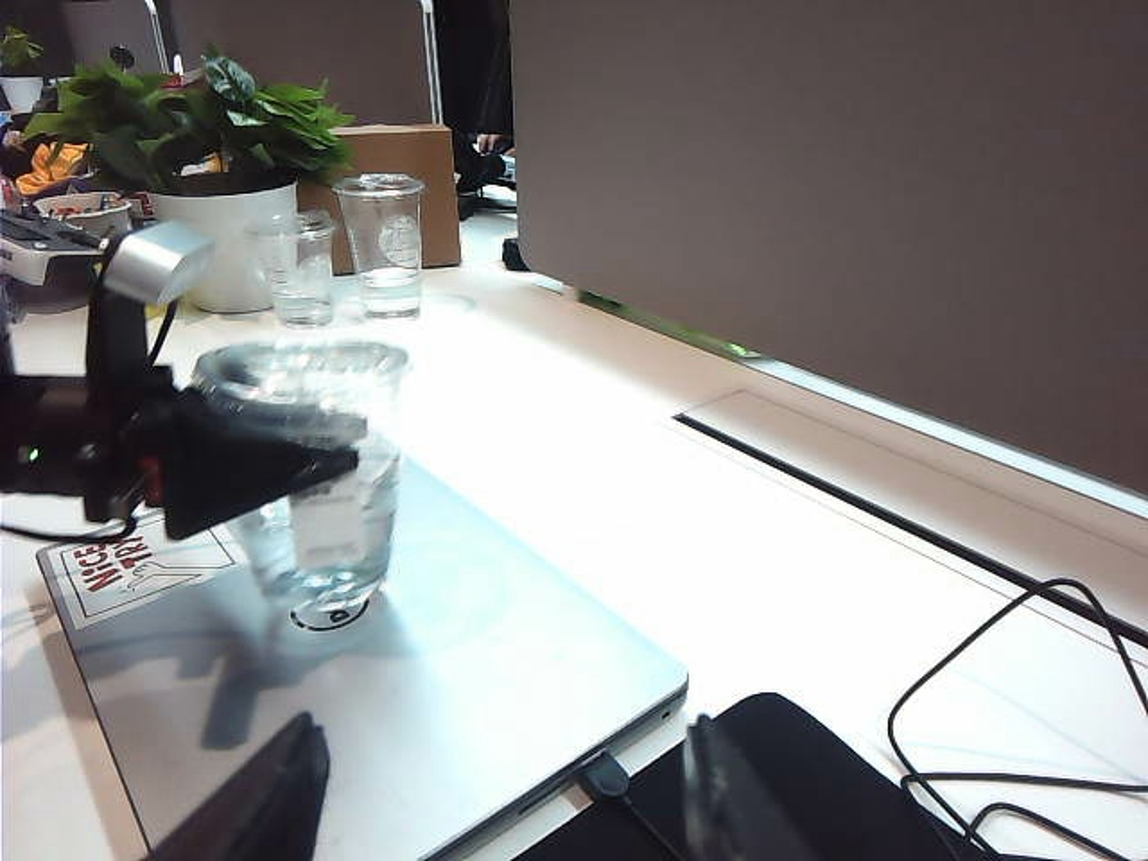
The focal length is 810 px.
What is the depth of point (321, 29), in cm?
129.9
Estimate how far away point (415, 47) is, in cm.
112.3
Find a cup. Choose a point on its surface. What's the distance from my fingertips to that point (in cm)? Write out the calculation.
Where the fingertips would meet: at (508, 745), depth ≈ 9.6 cm
Cup: at (377, 201), depth ≈ 86.5 cm
Ahead = object depth - fingertip depth = 86.5 - 9.6 = 76.9 cm
Right of the fingertips ≈ -21.0 cm
Down from the fingertips ≈ -27.6 cm
Straight-line distance = √(ahead² + right² + down²) = √(76.9² + (-21.0)² + (-27.6)²) = 84.4 cm
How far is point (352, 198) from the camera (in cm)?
86.9
